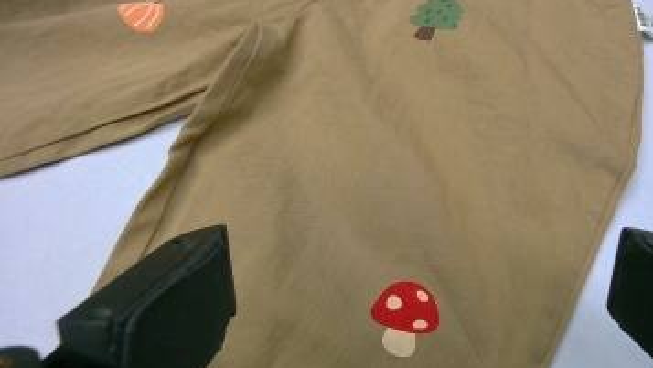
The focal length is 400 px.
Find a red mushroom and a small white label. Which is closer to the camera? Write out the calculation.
Red mushroom: pixel (405, 312), depth ≈ 14.4 cm
Small white label: pixel (644, 21), depth ≈ 23.0 cm
Compare the depths: 14.4 < 23.0
Answer: red mushroom
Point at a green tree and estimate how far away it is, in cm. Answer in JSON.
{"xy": [439, 19], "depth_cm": 22.6}
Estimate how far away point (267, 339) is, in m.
0.140
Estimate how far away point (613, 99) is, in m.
0.198
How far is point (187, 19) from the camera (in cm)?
22.4
